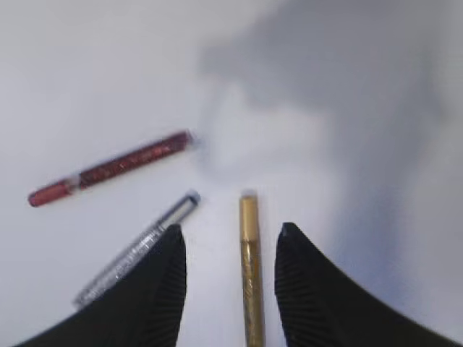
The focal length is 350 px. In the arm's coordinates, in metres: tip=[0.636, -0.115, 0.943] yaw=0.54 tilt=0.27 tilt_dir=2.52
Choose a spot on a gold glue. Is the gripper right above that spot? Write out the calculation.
Gold glue: pixel (251, 275)
Spot straight below the gripper: (246, 158)
Gap right in the image ≈ 0.005 m
Gap up in the image ≈ -0.085 m
Image right, in the arm's axes = (cos(yaw), sin(yaw)) = (cos(0.54), sin(0.54)) = (0.858, 0.514)
Image up, in the arm's axes = (-sin(yaw), cos(yaw)) = (-0.514, 0.858)
Move = gap right * image right + gap up * image up = 0.005 * (0.858, 0.514) + (-0.085) * (-0.514, 0.858) = (0.048, -0.070) m
Target = tip + move = (0.636, -0.115) + (0.048, -0.070) = (0.684, -0.185) m
Length of the move = sqrt(0.048^2 + (-0.070)^2) = 0.085 m
Lined up (within 0.02 m)? 0.085 >= 0.02, so no
